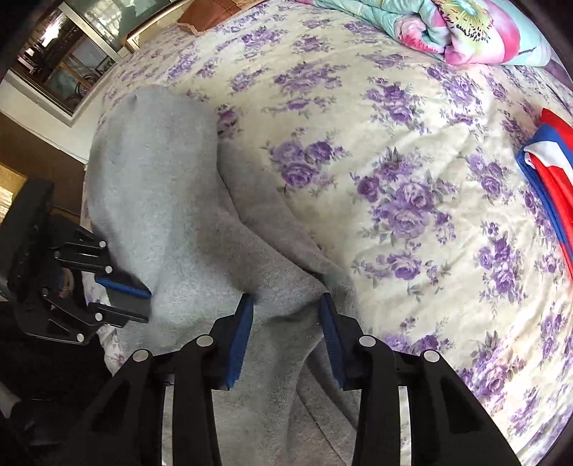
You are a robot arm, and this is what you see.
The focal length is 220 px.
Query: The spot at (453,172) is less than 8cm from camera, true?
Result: No.
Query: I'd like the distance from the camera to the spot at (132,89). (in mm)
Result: That's 302mm.
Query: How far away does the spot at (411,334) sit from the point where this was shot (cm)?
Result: Close to 11.8cm.
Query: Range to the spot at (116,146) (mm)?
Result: Roughly 144mm from the viewpoint.
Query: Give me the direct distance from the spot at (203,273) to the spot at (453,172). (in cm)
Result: Roughly 19.7cm in a straight line.
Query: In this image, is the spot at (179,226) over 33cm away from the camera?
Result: No.
